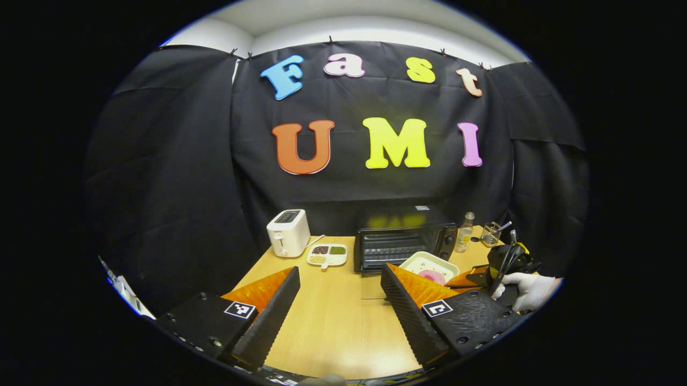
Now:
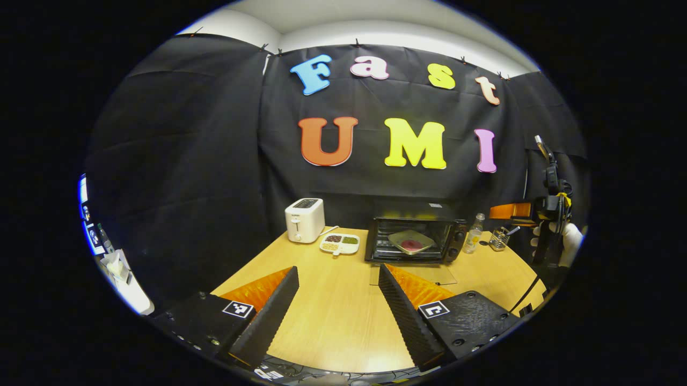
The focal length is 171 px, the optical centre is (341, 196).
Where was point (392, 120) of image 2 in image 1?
[371, 120]
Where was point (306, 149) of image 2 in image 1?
[282, 158]
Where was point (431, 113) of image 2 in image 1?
[411, 109]
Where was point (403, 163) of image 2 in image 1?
[385, 164]
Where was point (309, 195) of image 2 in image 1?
[290, 206]
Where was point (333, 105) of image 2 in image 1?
[307, 108]
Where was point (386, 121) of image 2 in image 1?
[364, 121]
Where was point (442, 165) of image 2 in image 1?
[426, 163]
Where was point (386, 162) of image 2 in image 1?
[367, 164]
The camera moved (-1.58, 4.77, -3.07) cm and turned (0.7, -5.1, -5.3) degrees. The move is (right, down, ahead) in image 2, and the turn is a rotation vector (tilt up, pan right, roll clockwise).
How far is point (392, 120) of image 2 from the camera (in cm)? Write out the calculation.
Same point in image 1: (371, 120)
Lens distortion: too large to triangulate
Depth ≈ 76.4 cm
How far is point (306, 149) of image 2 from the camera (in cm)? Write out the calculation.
Same point in image 1: (282, 158)
Lens distortion: too large to triangulate
Depth ≈ 84.4 cm
